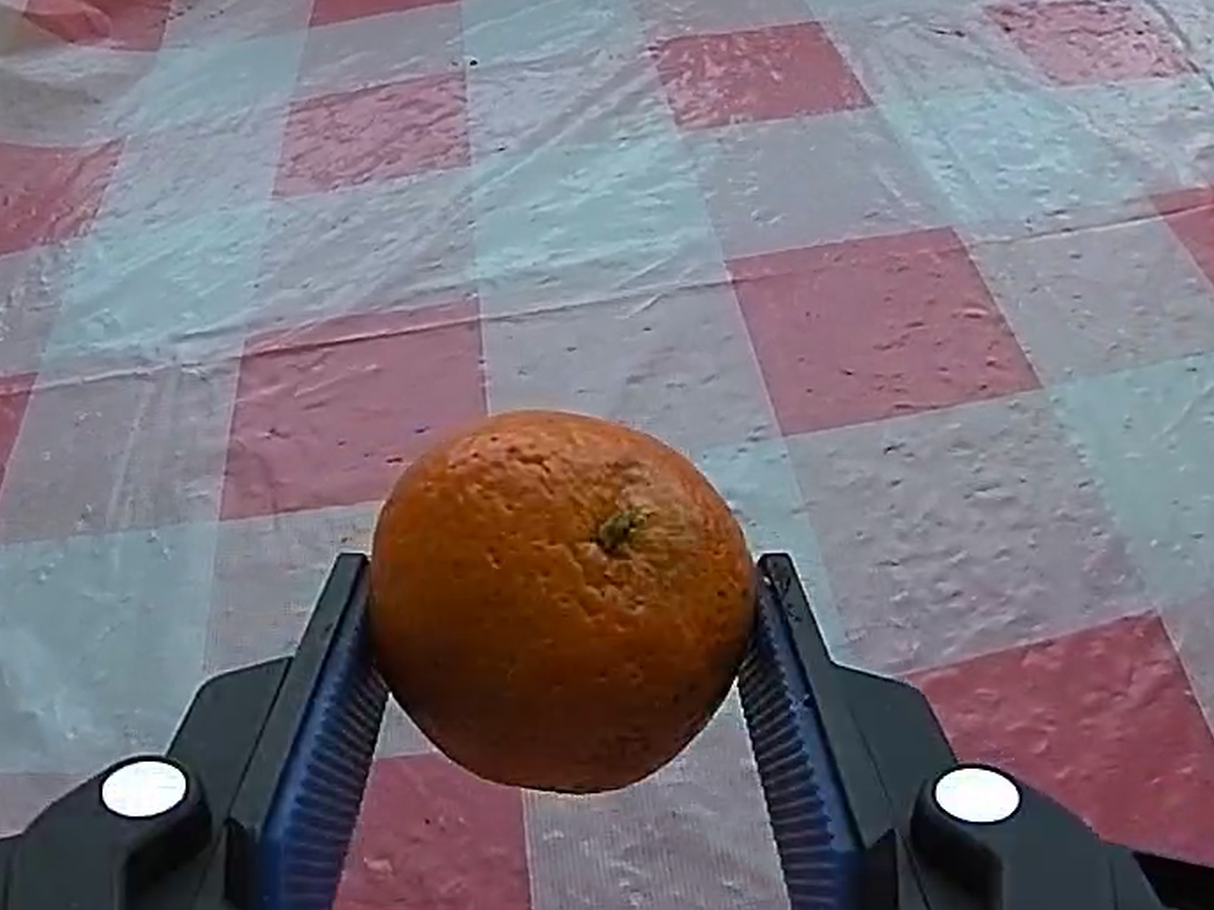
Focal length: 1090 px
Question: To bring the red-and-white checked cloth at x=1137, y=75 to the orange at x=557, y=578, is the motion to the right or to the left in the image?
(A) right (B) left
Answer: B

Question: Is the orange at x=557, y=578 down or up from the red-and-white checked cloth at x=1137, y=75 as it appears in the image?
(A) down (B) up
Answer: A

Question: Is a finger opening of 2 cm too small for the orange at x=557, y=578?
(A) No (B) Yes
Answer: B

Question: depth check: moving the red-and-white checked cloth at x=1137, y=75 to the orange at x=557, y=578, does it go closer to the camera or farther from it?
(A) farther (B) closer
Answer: B

